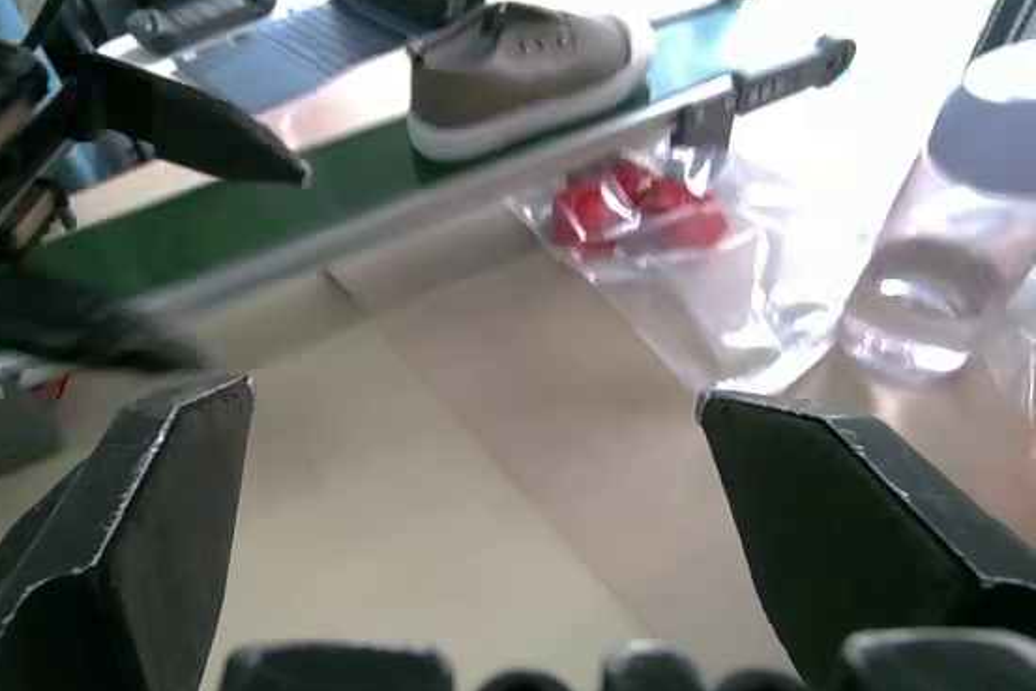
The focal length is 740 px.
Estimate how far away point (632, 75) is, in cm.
41.5
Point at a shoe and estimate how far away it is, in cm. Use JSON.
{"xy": [518, 70], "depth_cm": 38.1}
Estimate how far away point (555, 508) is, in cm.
34.4
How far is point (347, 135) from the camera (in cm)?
42.9
